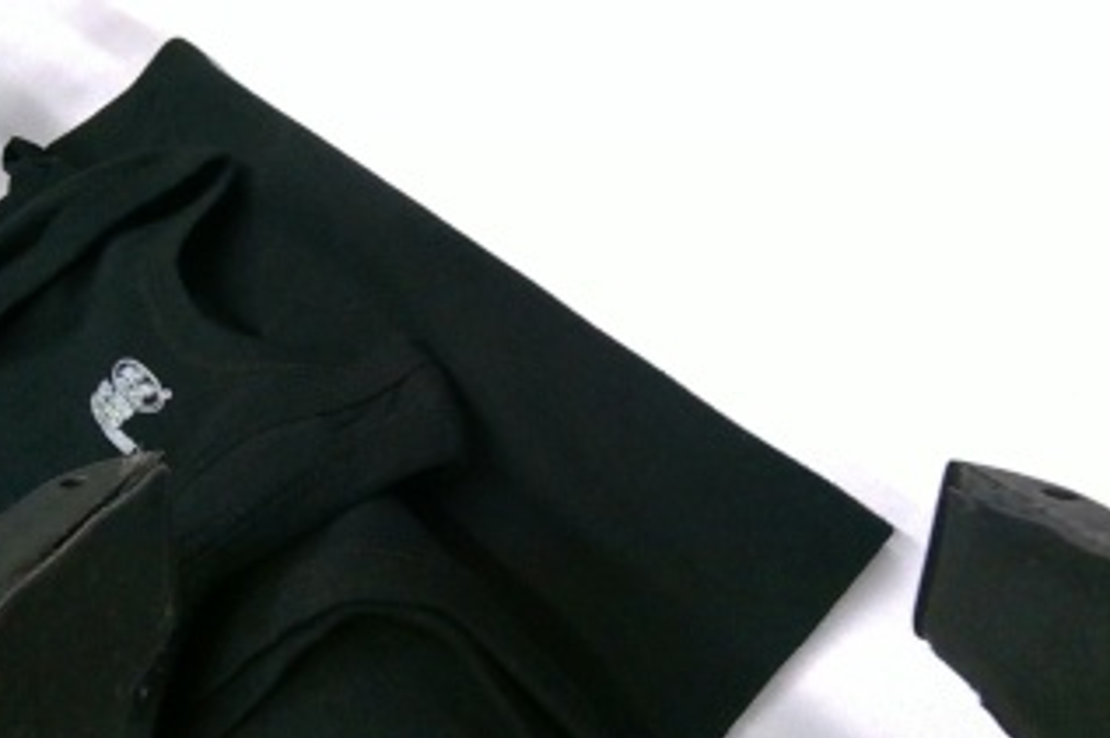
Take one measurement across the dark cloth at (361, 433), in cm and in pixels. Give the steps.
True size ≈ 16.6 cm
Endpoints: (168, 717), (486, 252)
Size in the image = √((486 − 168)² + (717 − 252)²) = 563 px
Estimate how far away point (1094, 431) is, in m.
0.177
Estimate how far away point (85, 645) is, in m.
0.069
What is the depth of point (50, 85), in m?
0.397
